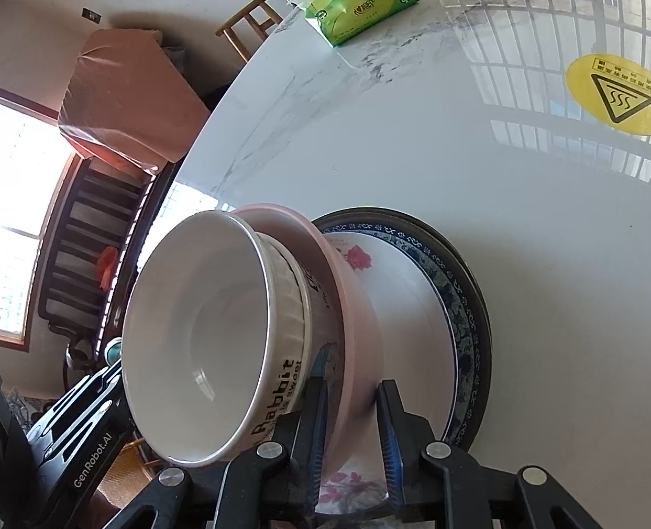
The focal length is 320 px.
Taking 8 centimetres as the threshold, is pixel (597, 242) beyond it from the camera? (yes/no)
Yes.

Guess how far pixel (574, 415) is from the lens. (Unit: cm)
11.7 centimetres.

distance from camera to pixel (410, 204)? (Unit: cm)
22.1 centimetres.

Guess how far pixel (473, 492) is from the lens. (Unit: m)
0.054 metres.

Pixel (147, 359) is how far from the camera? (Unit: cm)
15.4 centimetres.

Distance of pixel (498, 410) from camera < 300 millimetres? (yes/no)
Yes.

